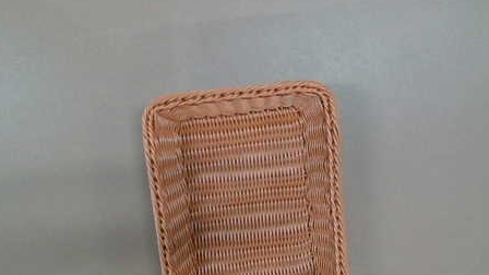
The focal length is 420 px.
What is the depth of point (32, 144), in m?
0.590
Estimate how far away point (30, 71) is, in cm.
57.3
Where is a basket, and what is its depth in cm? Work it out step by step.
Location: (243, 159)
Opposite edges: (156, 223), (342, 204)
Apparent span = √((342 − 156)² + (223 − 204)²) = 187 px
Actual span ≈ 24.3 cm
Depth = focal length × actual span ÷ apparent span = 420 × 24.3 ÷ 187 = 54.6 cm
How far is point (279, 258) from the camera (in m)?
0.623
